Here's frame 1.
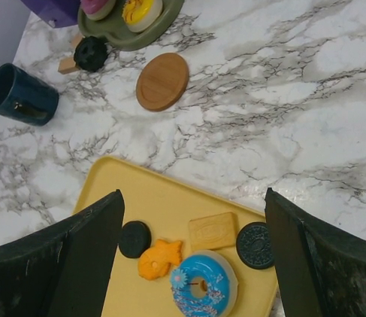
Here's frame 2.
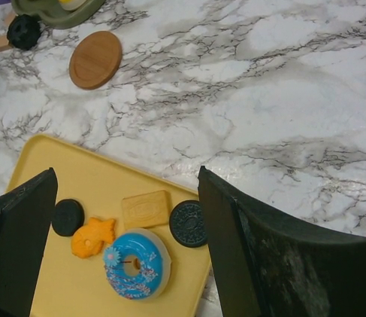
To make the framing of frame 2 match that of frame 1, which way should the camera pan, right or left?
Left

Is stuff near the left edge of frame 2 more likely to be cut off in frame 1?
No

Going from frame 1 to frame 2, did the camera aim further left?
No

